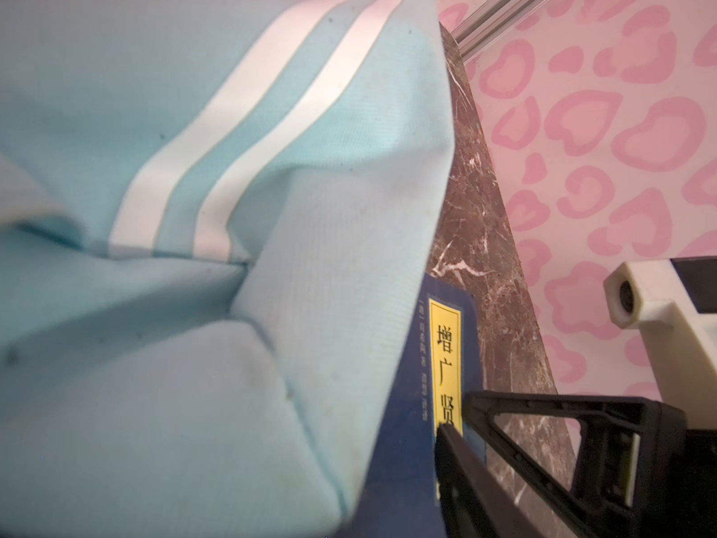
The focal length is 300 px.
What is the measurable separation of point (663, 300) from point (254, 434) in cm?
20.3

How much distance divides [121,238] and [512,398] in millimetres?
185

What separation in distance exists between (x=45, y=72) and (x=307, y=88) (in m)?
0.06

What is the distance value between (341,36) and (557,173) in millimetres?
409

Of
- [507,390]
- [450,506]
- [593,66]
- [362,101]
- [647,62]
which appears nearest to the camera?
[450,506]

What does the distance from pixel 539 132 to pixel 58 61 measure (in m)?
0.48

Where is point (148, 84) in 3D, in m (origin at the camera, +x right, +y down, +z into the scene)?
(-0.050, -0.041, 0.070)

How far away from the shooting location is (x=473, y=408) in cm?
17.1

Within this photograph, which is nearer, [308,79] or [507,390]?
[308,79]

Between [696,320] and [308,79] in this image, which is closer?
[308,79]

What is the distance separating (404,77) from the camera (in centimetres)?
11.0

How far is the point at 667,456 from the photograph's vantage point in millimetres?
130

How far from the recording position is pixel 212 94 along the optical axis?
0.263 feet

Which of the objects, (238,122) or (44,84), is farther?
(238,122)

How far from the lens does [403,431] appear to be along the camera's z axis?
0.14 m

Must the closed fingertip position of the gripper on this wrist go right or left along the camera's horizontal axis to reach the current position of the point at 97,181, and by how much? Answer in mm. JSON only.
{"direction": "left", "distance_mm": 60}

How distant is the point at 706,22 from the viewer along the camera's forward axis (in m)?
0.31

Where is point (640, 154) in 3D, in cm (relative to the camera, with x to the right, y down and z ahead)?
(32.3, -12.3, 35.0)

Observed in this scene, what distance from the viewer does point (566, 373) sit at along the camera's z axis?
1.325 ft

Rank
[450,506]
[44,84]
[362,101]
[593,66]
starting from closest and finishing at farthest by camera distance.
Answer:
[44,84] → [450,506] → [362,101] → [593,66]

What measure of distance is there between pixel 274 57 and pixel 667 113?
1.478 feet

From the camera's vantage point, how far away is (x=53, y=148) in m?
0.06

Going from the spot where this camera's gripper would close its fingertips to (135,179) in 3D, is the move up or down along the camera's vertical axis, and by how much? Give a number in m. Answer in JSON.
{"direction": "up", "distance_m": 0.072}

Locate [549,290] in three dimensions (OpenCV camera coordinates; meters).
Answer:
(0.258, 0.027, 0.412)

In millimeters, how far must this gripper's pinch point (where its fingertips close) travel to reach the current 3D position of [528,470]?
111

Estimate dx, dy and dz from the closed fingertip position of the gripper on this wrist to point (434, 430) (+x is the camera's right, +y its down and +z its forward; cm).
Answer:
(4.1, 2.6, 5.9)

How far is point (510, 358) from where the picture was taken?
0.899 feet
